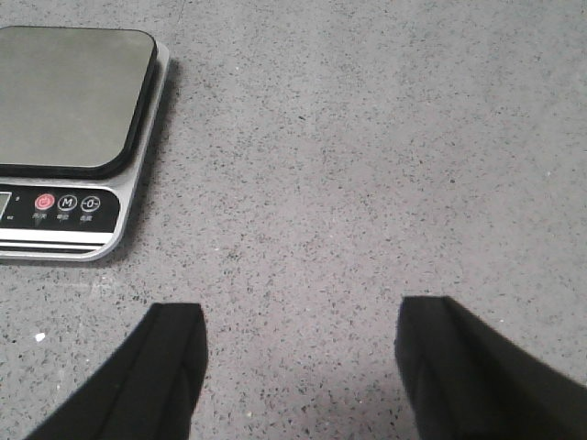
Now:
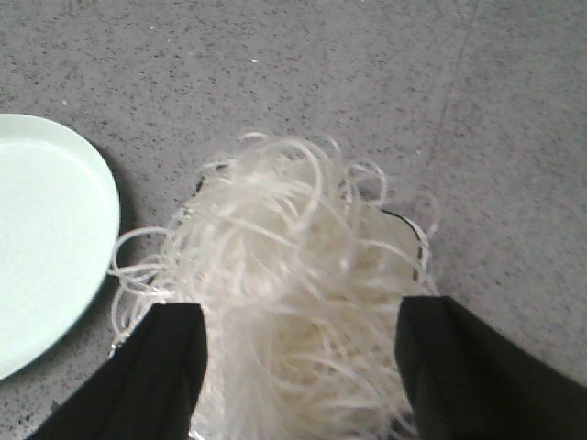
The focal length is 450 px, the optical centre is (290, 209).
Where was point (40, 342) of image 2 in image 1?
out of view
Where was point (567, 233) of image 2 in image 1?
[277, 41]
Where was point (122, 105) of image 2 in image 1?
out of view
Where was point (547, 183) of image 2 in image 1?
[262, 19]
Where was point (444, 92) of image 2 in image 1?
out of view
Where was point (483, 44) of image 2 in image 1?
out of view
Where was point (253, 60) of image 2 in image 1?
out of view
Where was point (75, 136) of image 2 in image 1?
out of view
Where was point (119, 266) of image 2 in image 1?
out of view
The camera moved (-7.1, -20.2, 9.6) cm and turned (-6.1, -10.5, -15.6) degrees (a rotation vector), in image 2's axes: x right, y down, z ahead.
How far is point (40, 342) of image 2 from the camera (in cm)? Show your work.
Match in image 1: out of view, so can't triangulate
Estimated depth ~ 25.1 cm
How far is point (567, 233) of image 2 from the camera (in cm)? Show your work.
Match in image 1: (277, 41)
Lens distortion: small
With the camera's turn undone = (277, 41) rotated by (6.1, 10.5, 15.6) degrees = (417, -5)
Disparity in y = -5 - 233 = -238 px
Pixels from centre = -5 - 209 = -214 px
Depth = (focal length * move down - pixels from centre * move ahead) / disparity = (450 * (-20.2) - (-214) * 9.6) / (-238) = (-9090 - (-2054.4)) / (-238) = -7035.6 / (-238) = 29.6 cm
